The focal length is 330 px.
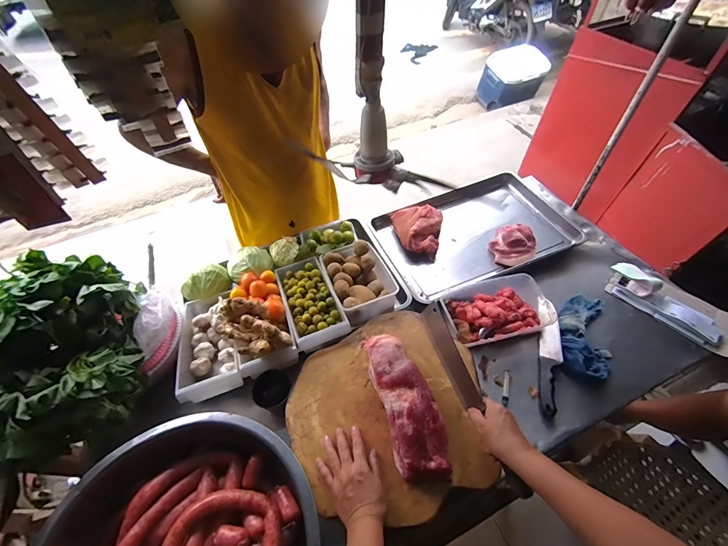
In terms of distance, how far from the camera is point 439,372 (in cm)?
71.0

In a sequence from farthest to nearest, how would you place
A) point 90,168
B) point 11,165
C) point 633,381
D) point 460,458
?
point 633,381
point 460,458
point 90,168
point 11,165

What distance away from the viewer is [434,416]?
620mm

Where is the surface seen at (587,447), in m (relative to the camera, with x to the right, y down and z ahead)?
(0.882, 0.689, 1.301)

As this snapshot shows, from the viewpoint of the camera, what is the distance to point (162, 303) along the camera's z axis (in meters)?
0.775

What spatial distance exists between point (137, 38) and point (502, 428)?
748 millimetres

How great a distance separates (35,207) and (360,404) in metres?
0.622

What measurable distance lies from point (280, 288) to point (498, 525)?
1092 millimetres

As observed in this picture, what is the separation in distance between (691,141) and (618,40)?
55.7cm

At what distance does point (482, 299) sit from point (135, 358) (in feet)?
2.702

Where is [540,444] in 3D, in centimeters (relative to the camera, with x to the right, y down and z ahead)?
(37.7, 36.5, 70.3)

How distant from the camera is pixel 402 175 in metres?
0.623

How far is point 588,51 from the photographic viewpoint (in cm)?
151.9

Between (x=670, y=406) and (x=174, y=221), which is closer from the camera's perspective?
(x=670, y=406)

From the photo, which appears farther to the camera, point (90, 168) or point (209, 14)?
point (209, 14)

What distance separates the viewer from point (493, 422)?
55.2 centimetres

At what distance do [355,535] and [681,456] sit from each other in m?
0.946

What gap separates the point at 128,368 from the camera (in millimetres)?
673

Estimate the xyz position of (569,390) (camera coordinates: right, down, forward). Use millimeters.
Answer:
(475, 272, 760)

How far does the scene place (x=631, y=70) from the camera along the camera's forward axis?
1.396m

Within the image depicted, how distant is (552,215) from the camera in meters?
1.091

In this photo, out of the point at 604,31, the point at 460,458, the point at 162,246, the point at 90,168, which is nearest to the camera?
the point at 90,168

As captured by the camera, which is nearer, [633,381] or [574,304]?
[633,381]
